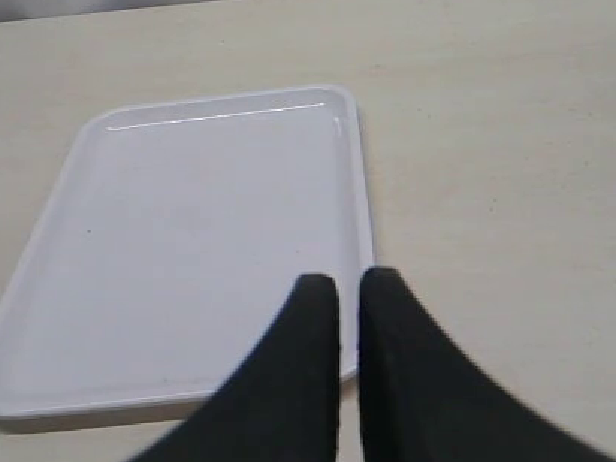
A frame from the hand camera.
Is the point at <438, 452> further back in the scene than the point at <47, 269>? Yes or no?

No.

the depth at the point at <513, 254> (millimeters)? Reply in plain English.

It's roughly 368 millimetres from the lens.

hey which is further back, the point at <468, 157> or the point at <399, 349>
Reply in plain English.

The point at <468, 157>, by depth.

